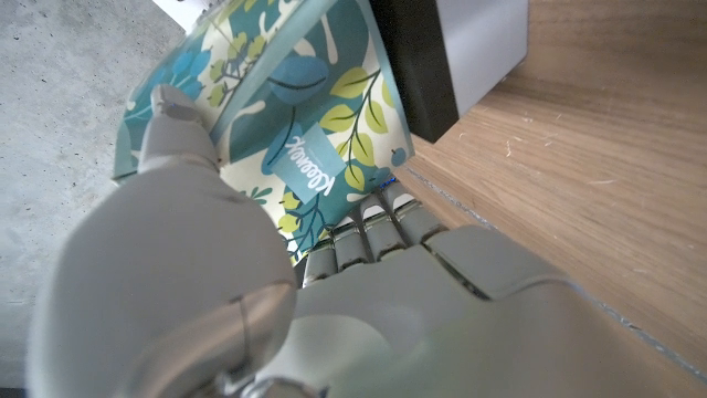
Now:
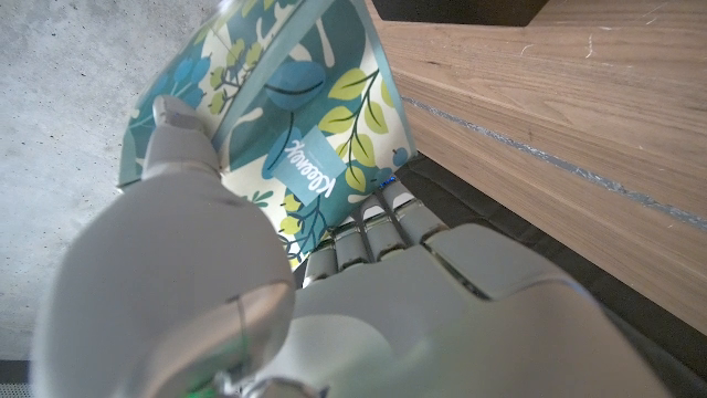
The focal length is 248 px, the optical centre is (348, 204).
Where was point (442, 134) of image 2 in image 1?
[405, 182]
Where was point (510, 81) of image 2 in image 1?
[454, 156]
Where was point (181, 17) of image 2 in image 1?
[161, 37]
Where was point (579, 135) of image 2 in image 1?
[510, 214]
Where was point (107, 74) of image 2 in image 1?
[72, 83]
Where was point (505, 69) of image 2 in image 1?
[448, 145]
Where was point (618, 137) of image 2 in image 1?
[538, 225]
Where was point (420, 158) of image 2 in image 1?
hidden
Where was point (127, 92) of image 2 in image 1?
[92, 102]
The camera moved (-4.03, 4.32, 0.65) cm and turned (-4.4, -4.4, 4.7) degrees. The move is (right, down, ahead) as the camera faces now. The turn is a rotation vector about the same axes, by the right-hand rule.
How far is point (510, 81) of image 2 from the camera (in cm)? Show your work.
Match in image 1: (454, 156)
Lens distortion: small, but non-square pixels can throw off triangulation
Depth by eye ≈ 29.8 cm
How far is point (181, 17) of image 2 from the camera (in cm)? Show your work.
Match in image 1: (161, 37)
Lens distortion: small, but non-square pixels can throw off triangulation
Depth by eye ≈ 70.7 cm
